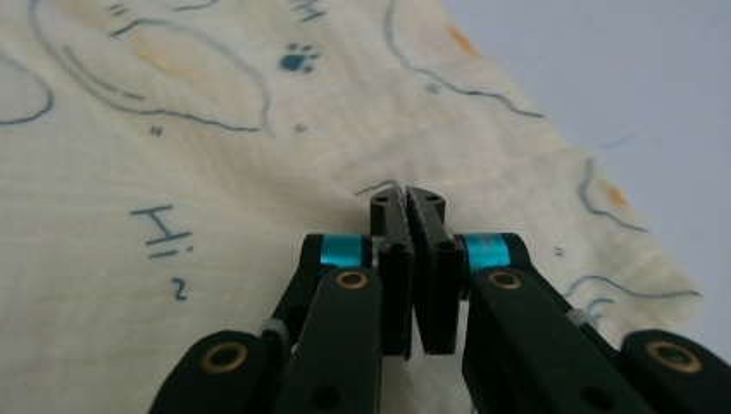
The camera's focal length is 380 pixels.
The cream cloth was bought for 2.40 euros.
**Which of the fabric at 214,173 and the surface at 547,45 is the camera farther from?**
surface at 547,45

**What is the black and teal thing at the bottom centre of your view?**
My gripper.

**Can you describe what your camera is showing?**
A cream cloth printed with blue line drawings, a paw print and some lettering lies on a pale surface, with my closed black gripper in front of it.

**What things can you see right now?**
A patterned cream cloth, a pale surface and my gripper.

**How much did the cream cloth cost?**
2.40 euros.

